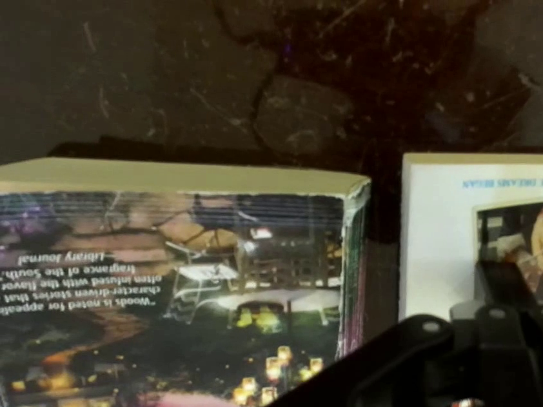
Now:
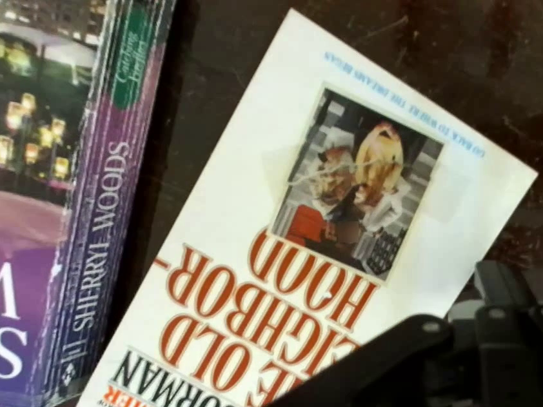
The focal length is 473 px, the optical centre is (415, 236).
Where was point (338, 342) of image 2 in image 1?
hidden
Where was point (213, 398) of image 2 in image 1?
out of view
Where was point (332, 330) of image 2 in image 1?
hidden
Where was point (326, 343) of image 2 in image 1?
hidden
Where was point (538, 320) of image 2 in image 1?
on the gripper
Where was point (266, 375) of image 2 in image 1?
out of view
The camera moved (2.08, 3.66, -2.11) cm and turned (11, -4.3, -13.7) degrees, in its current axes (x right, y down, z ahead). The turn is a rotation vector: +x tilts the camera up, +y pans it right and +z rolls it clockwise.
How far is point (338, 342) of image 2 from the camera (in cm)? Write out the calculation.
Match in image 1: hidden, so can't triangulate
Depth by eye ≈ 18.9 cm
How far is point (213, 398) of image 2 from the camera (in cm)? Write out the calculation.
Match in image 1: out of view, so can't triangulate
Depth by eye ≈ 19.0 cm
